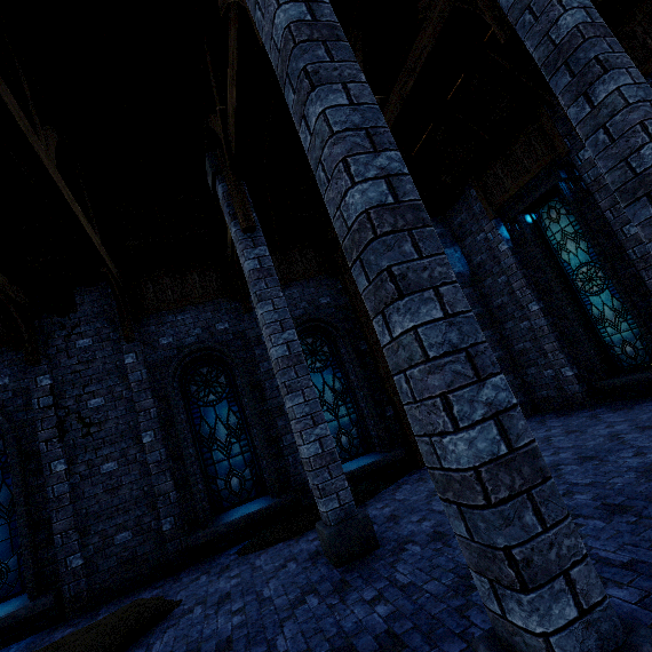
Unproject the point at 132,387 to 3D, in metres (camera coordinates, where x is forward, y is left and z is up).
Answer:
(8.58, 4.63, -1.46)

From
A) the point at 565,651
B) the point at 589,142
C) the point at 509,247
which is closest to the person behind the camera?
the point at 565,651

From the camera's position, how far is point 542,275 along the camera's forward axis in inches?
405

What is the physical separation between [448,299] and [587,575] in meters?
1.61

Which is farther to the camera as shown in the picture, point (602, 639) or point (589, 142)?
point (589, 142)

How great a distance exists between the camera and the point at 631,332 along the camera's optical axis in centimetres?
884

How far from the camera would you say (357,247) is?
8.14 feet

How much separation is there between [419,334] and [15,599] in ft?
32.8

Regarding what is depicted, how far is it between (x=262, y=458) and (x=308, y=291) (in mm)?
4712

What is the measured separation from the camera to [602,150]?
149 inches

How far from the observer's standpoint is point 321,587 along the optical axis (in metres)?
4.77

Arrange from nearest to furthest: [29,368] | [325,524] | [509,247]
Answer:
[325,524] → [29,368] → [509,247]

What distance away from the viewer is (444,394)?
6.78ft

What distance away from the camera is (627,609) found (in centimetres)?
277

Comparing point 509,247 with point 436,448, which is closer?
point 436,448

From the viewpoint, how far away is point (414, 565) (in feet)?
14.8

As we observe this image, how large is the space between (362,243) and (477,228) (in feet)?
34.9

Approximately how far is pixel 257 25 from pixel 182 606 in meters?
7.70

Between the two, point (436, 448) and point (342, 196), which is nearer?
point (436, 448)

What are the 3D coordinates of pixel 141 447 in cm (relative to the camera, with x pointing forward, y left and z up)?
(829, 427, -281)

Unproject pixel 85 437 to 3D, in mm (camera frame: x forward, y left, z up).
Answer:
(8064, 5436, -2516)

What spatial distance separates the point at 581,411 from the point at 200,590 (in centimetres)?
963

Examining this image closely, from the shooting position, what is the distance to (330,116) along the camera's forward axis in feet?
8.25
